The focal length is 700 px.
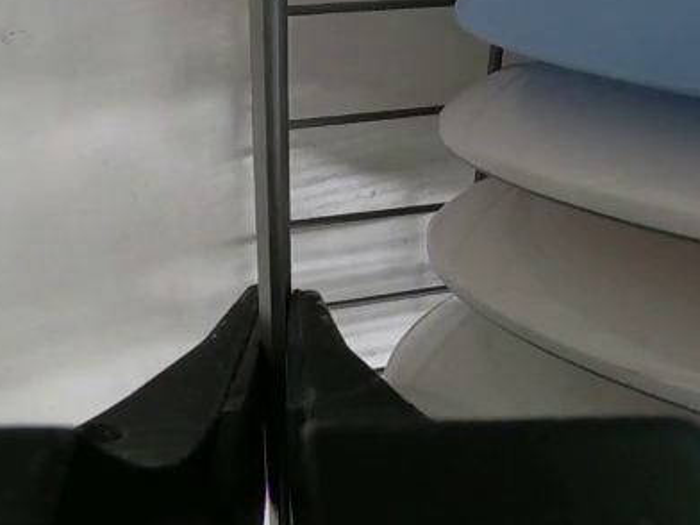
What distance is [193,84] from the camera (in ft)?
0.625

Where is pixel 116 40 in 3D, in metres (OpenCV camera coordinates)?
(-0.061, -0.058, 0.177)

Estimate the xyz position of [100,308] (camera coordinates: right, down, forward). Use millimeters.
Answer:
(-80, 15, 219)

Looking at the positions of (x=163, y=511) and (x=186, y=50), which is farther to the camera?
(x=186, y=50)

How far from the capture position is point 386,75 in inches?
8.18

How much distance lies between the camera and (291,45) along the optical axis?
0.193 metres

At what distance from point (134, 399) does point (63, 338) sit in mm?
149

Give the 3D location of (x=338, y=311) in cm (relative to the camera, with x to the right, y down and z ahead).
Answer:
(-0.5, 1.7, 25.1)

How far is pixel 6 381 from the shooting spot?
0.730ft

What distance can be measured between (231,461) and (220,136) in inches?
5.46

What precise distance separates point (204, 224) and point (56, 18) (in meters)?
0.074

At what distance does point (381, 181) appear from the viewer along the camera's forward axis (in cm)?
22.8

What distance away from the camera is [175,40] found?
0.597 feet

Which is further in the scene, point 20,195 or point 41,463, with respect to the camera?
point 20,195

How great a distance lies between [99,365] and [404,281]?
0.109 metres

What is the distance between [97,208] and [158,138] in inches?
1.11

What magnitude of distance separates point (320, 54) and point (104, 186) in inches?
2.88

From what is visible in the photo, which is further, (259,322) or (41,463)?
(259,322)

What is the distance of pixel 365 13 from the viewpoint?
19.5cm

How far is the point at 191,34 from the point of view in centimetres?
18.3

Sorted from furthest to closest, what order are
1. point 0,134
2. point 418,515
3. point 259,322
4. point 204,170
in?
point 204,170 → point 0,134 → point 259,322 → point 418,515

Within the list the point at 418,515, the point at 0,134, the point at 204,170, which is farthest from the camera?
the point at 204,170

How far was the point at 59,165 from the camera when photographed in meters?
0.190
